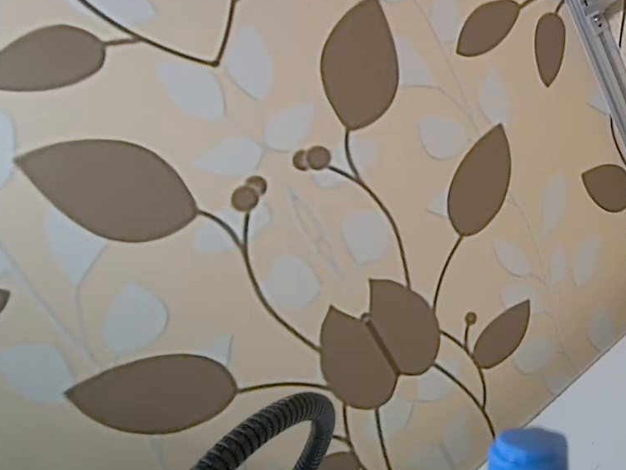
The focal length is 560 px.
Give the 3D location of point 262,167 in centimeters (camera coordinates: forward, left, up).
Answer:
(70.2, 4.7, 7.4)

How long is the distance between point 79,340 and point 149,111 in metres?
0.230

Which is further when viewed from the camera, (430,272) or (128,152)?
(430,272)

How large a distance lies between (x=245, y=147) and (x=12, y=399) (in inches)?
12.45

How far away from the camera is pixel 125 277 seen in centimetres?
69.5

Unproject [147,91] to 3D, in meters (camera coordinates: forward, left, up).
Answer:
(0.685, 0.156, 0.142)

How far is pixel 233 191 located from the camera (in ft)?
2.300

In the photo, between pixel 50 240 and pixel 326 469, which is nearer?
pixel 50 240

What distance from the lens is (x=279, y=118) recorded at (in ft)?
2.299

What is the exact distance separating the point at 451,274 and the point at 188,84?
1.209 feet

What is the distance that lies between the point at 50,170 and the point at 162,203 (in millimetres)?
97

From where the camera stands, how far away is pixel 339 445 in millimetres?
734

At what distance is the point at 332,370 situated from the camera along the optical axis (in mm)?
726

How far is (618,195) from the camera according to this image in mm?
765

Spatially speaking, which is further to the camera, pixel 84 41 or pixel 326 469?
pixel 326 469

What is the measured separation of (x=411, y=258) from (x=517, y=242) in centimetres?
15.7

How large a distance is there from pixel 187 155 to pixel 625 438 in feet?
1.845

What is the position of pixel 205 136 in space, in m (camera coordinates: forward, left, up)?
(0.694, 0.104, 0.102)

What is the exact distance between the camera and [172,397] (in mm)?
708

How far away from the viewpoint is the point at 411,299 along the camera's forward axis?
73.2 cm

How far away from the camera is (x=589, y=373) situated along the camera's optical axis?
67.8cm
